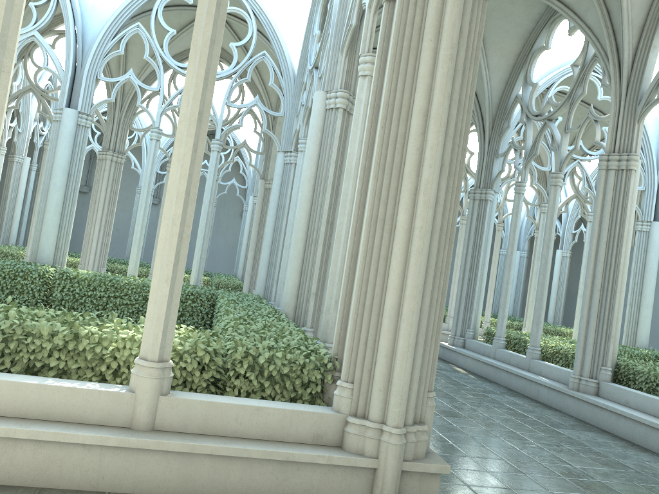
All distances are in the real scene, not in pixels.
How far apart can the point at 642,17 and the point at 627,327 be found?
8.20m

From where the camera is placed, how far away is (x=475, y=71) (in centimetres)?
434

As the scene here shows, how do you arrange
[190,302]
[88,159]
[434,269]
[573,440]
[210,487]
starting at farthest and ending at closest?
[88,159] > [190,302] > [573,440] > [434,269] > [210,487]

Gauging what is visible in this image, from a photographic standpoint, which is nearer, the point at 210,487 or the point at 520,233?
the point at 210,487

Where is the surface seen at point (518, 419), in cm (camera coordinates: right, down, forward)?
(255, 233, 769)

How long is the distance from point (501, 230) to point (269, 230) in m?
9.27

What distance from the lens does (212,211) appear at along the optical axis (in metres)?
16.8

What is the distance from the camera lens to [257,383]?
169 inches

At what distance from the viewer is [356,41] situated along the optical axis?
26.4 ft

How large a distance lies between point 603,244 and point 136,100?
42.8 feet

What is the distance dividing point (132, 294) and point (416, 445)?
26.5ft

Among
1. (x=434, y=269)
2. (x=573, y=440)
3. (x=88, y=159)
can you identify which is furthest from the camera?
(x=88, y=159)

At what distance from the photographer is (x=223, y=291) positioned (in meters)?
10.8

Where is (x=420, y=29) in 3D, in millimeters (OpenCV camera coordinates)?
(664, -1589, 4162)

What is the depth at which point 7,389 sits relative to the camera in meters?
3.59

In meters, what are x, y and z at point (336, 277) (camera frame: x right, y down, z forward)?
(0.08, 0.34, 6.29)

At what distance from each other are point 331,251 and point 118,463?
4.74m

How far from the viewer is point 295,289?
25.6ft

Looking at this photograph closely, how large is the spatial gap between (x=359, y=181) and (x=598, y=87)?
12001 millimetres

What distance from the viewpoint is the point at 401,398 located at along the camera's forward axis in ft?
12.7

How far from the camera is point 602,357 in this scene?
8601mm

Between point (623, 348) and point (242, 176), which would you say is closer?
point (623, 348)
